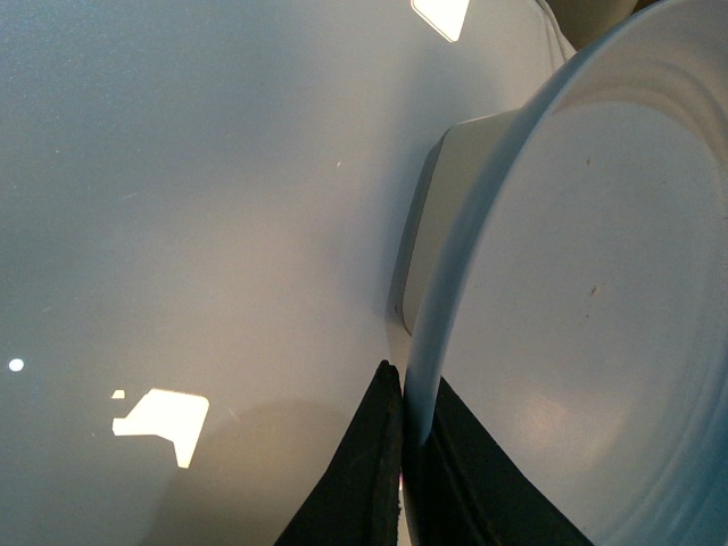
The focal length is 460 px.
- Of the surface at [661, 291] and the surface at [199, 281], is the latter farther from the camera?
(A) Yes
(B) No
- A
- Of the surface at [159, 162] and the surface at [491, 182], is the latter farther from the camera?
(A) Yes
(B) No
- B
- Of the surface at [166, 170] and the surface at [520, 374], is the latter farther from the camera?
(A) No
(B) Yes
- A
